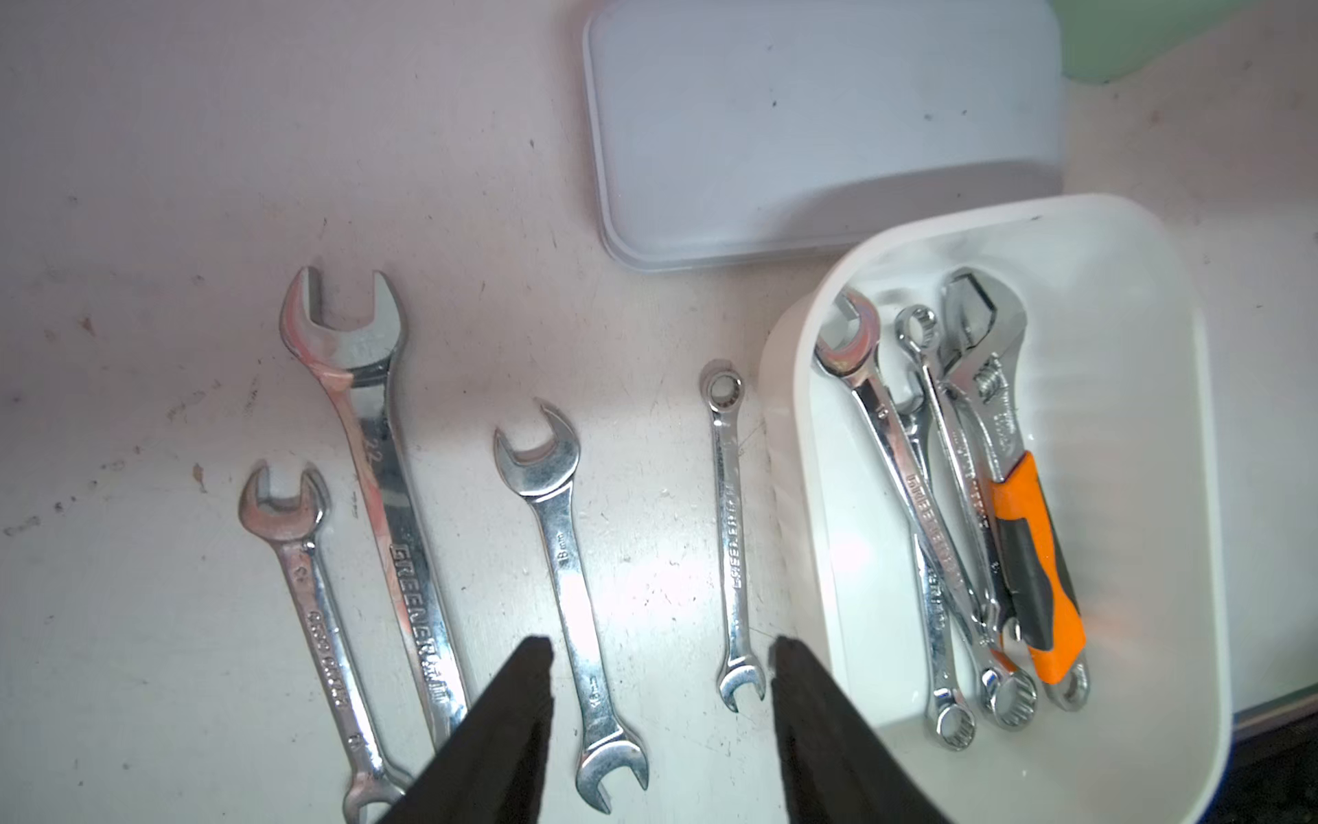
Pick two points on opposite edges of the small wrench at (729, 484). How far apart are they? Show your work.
True size: about 14.1 cm
Endpoints: (722, 361), (741, 684)
Size in pixels = sqrt((741 - 722)^2 + (684 - 361)^2) = 324 px
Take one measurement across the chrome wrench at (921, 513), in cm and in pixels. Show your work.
True size: about 20.7 cm
Endpoints: (849, 341), (1013, 729)
Size in pixels = sqrt((1013 - 849)^2 + (729 - 341)^2) = 421 px
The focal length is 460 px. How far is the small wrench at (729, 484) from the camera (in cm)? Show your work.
Distance from the camera = focal length * true size / size in pixels = 460 * 14.1 / 324 = 20.0 cm
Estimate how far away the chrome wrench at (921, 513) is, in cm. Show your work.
Distance from the camera = focal length * true size / size in pixels = 460 * 20.7 / 421 = 22.6 cm
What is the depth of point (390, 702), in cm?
19.6
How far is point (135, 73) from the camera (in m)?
0.169
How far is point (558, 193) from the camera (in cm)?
19.3
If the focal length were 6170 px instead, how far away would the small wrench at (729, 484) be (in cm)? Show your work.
Distance from the camera = focal length * true size / size in pixels = 6170 * 14.1 / 324 = 268.5 cm
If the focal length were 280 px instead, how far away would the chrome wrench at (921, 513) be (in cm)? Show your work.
Distance from the camera = focal length * true size / size in pixels = 280 * 20.7 / 421 = 13.8 cm
